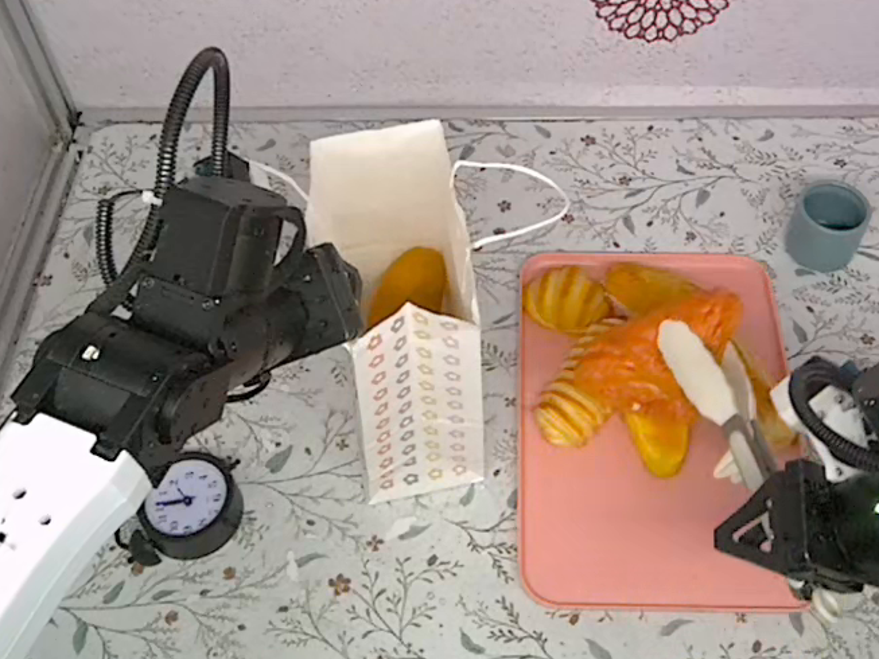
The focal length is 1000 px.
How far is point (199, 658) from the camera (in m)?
0.835
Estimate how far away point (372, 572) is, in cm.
88.0
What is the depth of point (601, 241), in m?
1.122
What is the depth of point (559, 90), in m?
1.272
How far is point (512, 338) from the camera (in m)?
1.024
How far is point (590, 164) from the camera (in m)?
1.197
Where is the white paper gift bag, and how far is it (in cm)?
(417, 377), 80.1 cm
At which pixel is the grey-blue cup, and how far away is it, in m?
(827, 227), 1.049 m
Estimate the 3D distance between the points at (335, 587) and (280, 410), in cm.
18.7
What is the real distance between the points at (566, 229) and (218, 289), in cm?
63.0
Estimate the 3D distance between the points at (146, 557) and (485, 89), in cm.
67.2
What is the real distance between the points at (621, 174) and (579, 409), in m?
0.342
